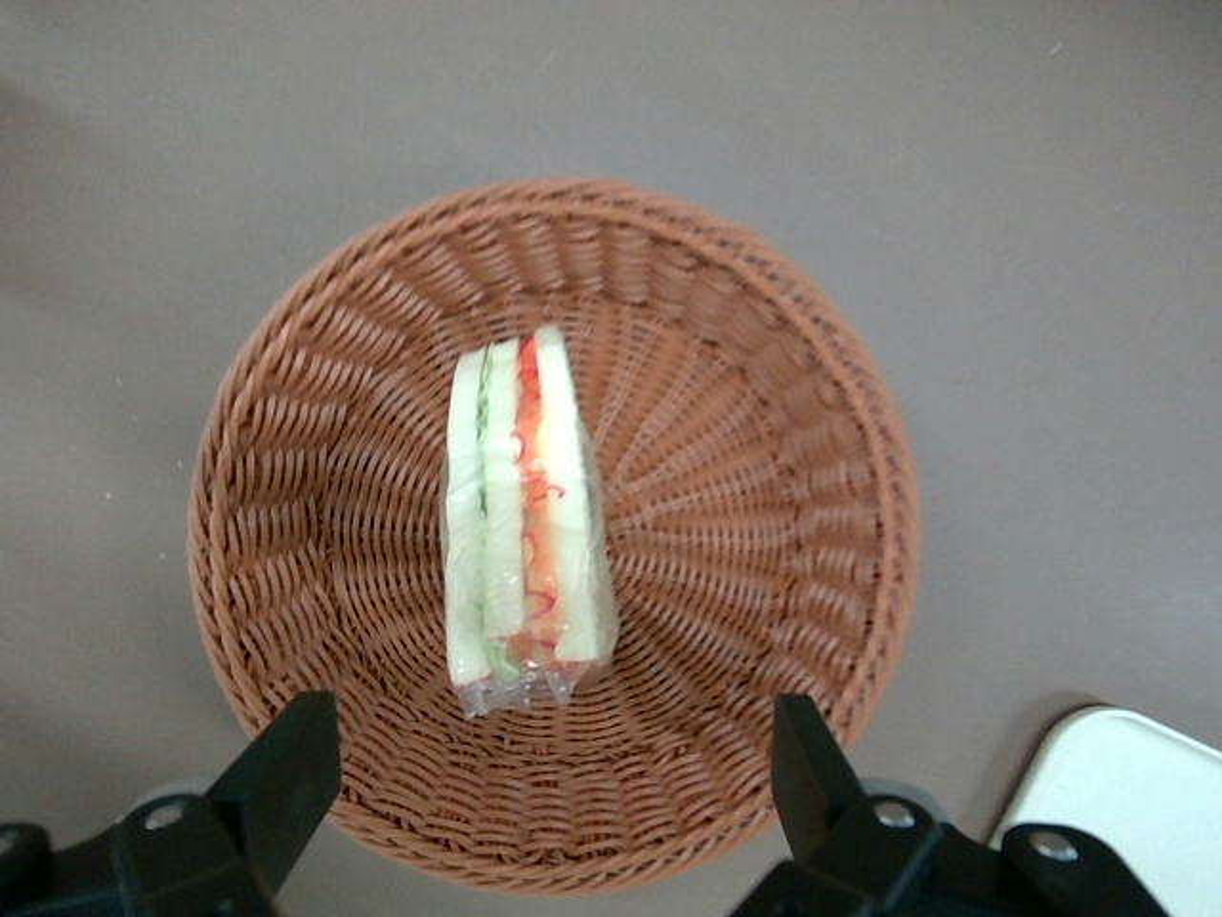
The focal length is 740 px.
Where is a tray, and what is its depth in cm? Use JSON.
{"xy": [1125, 803], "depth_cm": 37.5}
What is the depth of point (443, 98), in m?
0.330
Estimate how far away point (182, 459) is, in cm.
33.9
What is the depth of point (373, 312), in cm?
30.2
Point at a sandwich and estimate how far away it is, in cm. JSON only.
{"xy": [520, 516], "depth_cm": 24.9}
